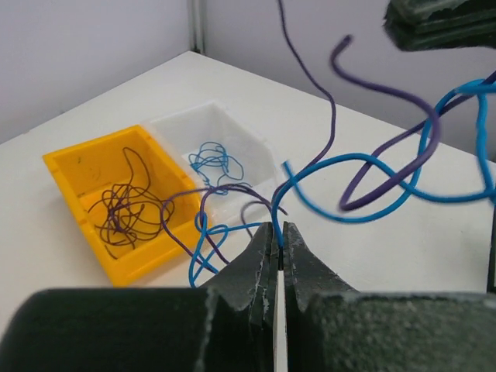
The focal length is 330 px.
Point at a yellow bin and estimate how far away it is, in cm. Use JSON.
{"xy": [122, 159], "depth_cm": 44.2}
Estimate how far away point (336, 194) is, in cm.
50.6
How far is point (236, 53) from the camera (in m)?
0.77
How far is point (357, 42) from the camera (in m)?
0.65
